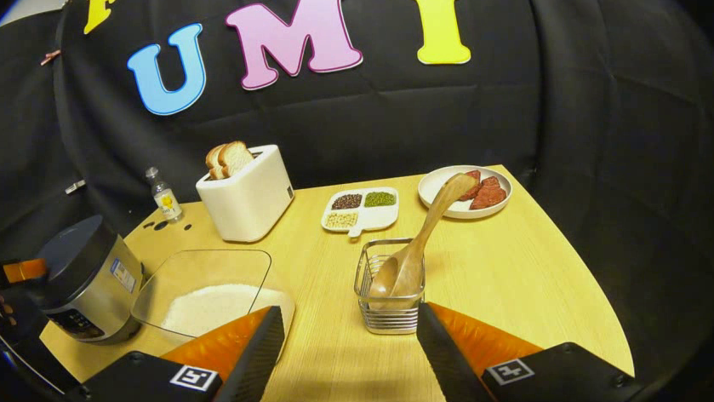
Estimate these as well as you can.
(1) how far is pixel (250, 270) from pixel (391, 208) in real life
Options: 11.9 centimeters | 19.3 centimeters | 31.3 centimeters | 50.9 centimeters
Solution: 31.3 centimeters
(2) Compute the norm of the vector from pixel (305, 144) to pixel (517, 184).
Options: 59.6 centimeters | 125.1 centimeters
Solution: 59.6 centimeters
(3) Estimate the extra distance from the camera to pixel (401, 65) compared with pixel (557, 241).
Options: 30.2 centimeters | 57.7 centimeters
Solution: 30.2 centimeters
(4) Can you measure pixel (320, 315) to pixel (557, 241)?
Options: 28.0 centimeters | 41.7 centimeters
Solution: 41.7 centimeters
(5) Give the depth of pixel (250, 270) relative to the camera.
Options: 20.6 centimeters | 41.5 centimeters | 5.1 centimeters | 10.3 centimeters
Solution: 41.5 centimeters
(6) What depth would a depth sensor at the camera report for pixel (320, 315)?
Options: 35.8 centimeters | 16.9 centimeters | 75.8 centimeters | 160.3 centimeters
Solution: 35.8 centimeters
